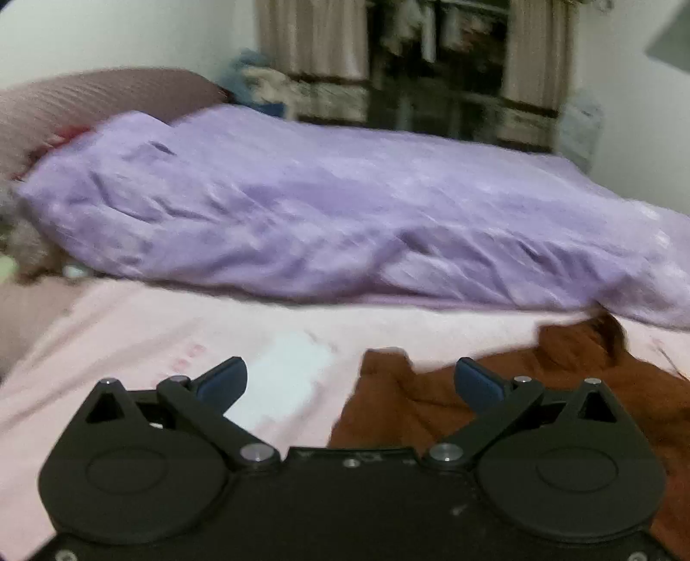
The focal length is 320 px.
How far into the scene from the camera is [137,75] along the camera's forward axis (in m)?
1.018

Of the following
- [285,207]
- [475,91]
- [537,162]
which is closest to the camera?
[285,207]

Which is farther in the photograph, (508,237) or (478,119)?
(478,119)

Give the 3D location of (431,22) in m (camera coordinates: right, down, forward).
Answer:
(0.664, -2.227, 2.054)

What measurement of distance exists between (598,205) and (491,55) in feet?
9.177

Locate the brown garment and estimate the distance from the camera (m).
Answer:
[431,406], 0.265 m

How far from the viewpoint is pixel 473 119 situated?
2893 mm

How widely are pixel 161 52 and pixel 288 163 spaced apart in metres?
1.610

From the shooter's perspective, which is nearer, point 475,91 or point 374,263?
point 374,263

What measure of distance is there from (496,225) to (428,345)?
0.250 metres

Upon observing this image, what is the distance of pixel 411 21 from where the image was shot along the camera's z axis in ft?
6.839

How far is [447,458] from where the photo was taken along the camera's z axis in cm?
5.6

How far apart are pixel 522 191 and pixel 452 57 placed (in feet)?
8.840

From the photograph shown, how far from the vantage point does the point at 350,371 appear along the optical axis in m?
0.328

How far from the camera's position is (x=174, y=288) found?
0.427 metres

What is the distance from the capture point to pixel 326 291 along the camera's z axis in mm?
412

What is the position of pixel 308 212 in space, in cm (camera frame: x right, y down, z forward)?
(-7.8, -11.5, 52.9)

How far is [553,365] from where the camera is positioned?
0.932 feet
